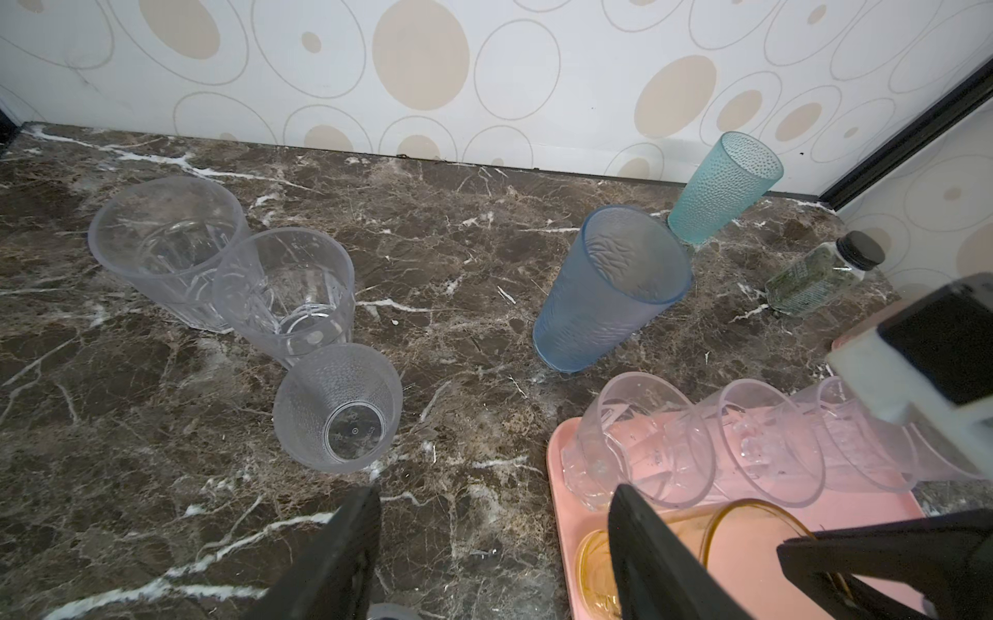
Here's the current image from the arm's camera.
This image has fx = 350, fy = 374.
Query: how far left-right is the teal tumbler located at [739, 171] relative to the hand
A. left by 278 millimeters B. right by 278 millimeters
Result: B. right by 278 millimeters
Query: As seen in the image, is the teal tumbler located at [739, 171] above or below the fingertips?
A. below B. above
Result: B. above
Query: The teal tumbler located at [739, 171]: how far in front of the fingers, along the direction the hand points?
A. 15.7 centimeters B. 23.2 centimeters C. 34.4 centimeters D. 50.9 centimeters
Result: C. 34.4 centimeters
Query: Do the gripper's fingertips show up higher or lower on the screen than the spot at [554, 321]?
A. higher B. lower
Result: B. lower
